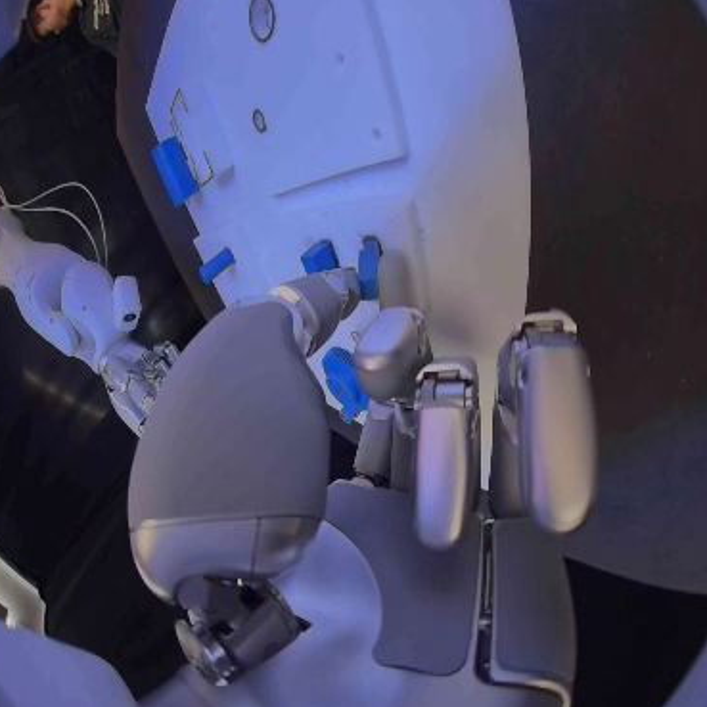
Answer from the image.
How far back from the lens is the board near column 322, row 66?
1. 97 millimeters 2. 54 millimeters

1

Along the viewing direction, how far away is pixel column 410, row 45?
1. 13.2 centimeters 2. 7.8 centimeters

2

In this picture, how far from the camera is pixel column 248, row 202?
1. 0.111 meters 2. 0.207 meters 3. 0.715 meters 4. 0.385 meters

2

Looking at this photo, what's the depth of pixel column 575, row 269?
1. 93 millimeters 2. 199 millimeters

1

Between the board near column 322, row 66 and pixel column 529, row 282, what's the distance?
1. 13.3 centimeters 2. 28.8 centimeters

1

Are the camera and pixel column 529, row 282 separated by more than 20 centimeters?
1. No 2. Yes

1

